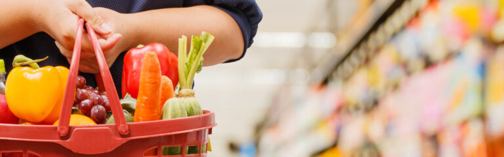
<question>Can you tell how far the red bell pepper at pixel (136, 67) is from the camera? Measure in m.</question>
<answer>~1.248 meters</answer>
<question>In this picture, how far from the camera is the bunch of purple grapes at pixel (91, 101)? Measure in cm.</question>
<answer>~113.6 centimeters</answer>
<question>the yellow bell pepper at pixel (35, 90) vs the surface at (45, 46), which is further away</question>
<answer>the surface at (45, 46)</answer>
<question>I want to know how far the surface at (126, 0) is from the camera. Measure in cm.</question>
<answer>~143.2 centimeters</answer>
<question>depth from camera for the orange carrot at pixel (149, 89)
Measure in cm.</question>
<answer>~111.1 centimeters</answer>
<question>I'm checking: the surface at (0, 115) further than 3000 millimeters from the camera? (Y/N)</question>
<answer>N</answer>
